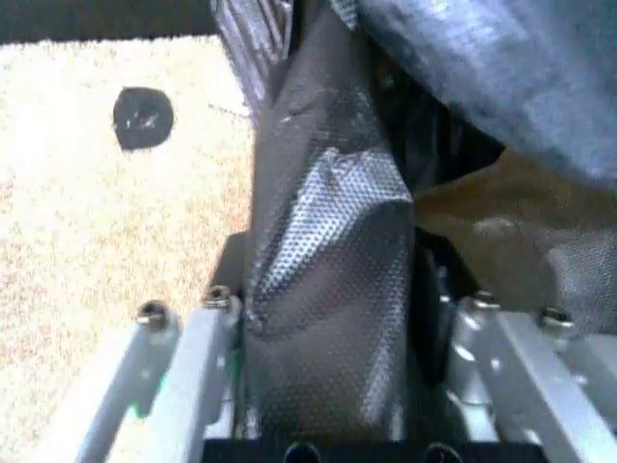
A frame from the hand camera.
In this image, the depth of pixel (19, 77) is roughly 31.5 cm.
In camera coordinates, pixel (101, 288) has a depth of 29.0 cm.
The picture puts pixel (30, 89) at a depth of 31.6 cm.
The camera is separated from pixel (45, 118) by 31.5 cm.
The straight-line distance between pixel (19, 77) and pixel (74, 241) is 14.5 cm.
